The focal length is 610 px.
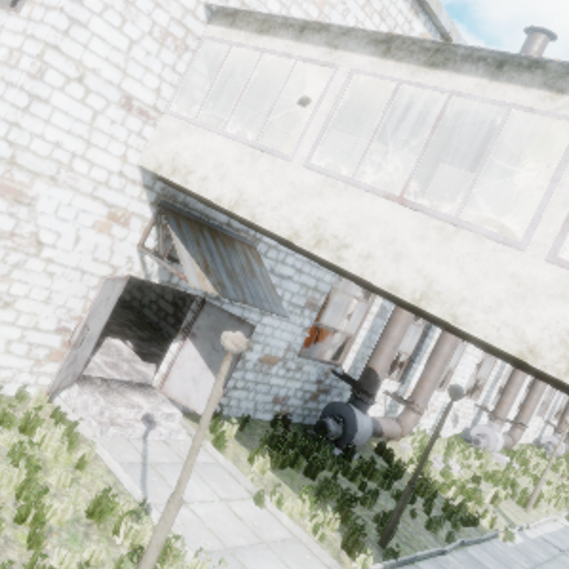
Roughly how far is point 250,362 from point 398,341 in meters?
4.80

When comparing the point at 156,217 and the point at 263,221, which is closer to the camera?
the point at 263,221

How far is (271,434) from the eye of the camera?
591 inches

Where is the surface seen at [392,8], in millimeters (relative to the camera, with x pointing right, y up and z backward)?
(2515, 6407, -13681)

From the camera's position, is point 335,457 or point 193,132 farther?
point 335,457

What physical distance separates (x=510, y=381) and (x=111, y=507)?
24.0 m

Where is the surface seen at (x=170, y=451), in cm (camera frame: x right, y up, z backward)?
(-219, -302, -1191)

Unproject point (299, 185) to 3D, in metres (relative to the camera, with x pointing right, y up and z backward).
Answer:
(0.19, 1.38, -8.32)

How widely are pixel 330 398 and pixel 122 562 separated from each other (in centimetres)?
1200

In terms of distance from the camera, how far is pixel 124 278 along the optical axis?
10.9 metres

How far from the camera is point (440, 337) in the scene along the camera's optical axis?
21.5 m

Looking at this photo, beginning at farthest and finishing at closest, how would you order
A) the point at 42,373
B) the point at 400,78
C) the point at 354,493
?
1. the point at 354,493
2. the point at 42,373
3. the point at 400,78

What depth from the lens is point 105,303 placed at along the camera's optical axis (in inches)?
417

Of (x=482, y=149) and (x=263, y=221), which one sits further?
(x=482, y=149)

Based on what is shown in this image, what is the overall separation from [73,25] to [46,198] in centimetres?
273

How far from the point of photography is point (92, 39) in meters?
8.46

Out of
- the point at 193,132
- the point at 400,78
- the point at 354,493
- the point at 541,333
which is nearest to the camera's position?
the point at 541,333

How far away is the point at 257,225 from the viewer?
9.30 meters

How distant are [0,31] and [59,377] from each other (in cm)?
582

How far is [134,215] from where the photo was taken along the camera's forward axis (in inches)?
419

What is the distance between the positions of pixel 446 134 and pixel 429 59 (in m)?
3.67

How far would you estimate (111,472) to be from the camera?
998 cm

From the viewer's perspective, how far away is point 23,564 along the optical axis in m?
6.83
